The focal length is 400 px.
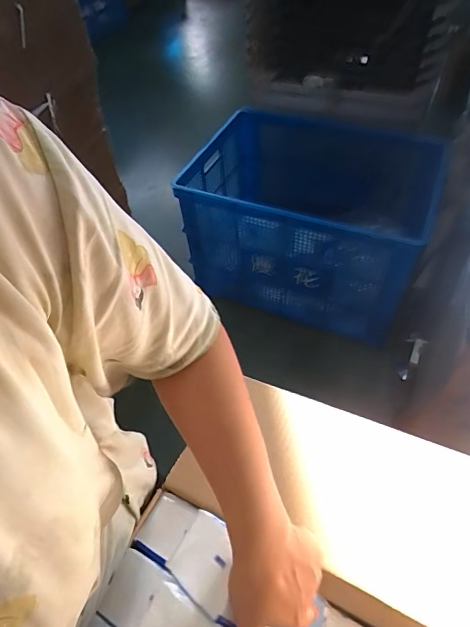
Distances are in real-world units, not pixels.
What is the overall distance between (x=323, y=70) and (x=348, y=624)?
152.2 cm

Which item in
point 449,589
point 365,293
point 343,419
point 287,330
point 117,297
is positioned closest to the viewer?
point 117,297

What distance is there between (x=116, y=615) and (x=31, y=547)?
0.31 m

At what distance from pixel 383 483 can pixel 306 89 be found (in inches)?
51.98

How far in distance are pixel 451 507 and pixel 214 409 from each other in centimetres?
28.8

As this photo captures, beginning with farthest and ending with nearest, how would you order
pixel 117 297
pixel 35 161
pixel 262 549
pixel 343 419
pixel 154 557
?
pixel 343 419 → pixel 154 557 → pixel 262 549 → pixel 117 297 → pixel 35 161

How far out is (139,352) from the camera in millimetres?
265

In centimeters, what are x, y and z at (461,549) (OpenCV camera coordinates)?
(22.0, 22.9, 39.2)

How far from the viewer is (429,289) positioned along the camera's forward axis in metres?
1.38

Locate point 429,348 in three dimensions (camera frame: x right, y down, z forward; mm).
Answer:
(595, 105, 1233)

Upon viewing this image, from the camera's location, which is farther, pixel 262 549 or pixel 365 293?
pixel 365 293

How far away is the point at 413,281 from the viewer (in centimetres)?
144.0

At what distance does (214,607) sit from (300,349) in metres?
1.24

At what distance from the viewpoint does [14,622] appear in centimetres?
17.3

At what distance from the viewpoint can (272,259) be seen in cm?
134.6

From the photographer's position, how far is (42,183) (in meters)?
0.16

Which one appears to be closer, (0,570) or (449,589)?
(0,570)

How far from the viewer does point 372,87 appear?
1.46 metres

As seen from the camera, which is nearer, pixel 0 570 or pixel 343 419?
pixel 0 570

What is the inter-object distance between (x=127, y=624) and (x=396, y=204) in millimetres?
1425

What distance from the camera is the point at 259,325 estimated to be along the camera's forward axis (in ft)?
5.22

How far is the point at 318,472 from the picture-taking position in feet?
1.61

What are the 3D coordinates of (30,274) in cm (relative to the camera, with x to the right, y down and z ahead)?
(-8.4, -1.6, 16.6)
